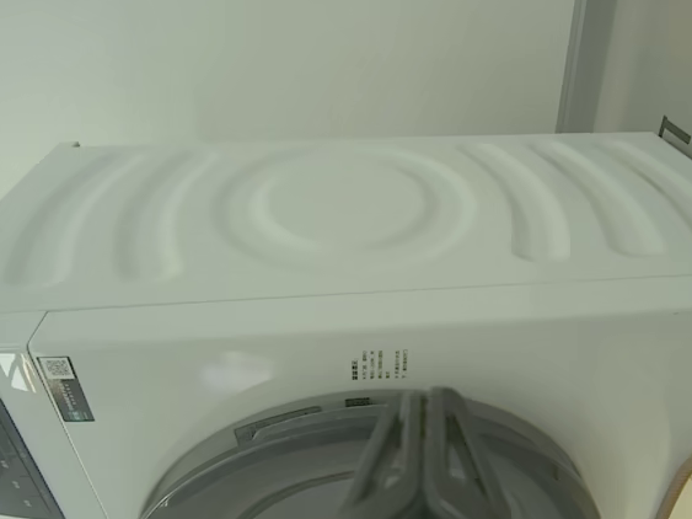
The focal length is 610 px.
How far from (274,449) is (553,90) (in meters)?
0.808

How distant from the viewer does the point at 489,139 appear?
30.91 inches

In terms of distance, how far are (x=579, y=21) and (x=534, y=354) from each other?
2.345ft

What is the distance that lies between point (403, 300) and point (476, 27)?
2.155 ft

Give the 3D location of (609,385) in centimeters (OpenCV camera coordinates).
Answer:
(22.5, 10.7, 49.1)

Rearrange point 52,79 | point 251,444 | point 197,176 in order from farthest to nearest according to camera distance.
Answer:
1. point 52,79
2. point 197,176
3. point 251,444

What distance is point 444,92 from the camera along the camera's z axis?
1.026 m

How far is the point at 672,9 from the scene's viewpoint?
0.846 metres

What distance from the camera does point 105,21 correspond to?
987mm

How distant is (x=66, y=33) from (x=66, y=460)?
710 mm

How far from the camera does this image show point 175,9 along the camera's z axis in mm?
978

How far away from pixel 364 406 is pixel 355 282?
10.2cm

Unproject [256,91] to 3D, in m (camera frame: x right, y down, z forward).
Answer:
(-0.139, -0.265, 1.031)

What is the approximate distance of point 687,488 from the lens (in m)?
0.556

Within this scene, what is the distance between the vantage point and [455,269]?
0.519m

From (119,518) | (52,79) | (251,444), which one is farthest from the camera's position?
(52,79)

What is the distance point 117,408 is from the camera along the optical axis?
49.1cm

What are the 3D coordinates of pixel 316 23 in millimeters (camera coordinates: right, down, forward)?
(-41, -357, 982)

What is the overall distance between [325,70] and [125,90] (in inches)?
12.27

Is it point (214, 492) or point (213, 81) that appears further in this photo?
point (213, 81)

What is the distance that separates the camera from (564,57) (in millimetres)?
998

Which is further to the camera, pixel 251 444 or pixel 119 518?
pixel 119 518
